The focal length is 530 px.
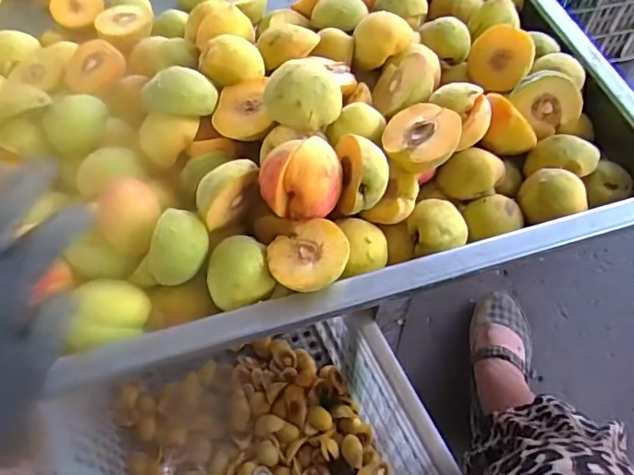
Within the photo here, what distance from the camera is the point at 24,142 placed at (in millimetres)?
469

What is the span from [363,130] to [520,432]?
297 mm

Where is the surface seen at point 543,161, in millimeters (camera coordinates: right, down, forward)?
(203, -68, 473)

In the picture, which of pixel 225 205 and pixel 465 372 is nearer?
pixel 225 205

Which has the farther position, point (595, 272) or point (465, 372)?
point (595, 272)

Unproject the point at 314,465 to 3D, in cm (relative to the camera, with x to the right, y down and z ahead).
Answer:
(-0.3, 31.1, 72.3)

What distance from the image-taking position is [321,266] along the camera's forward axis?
0.375 meters

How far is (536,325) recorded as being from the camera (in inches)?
37.28

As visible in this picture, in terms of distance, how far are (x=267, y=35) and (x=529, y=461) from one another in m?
0.425

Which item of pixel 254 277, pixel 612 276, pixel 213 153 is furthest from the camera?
pixel 612 276

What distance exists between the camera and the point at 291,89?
1.359 feet

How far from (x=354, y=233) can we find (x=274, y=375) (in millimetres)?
445

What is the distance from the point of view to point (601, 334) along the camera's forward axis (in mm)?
890

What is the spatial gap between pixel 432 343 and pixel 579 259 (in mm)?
336

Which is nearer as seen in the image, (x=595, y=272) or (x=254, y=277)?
(x=254, y=277)

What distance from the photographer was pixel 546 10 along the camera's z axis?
1.864ft

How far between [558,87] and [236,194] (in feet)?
0.998

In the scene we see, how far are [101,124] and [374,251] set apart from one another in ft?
0.913

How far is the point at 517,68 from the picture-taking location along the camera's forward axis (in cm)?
51.3

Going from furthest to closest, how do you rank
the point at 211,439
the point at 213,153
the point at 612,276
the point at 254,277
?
the point at 612,276 → the point at 211,439 → the point at 213,153 → the point at 254,277

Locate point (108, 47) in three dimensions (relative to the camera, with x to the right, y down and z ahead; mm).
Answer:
(-206, -188, 525)

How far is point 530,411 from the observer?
0.529 metres

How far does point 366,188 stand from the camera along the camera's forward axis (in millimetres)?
403
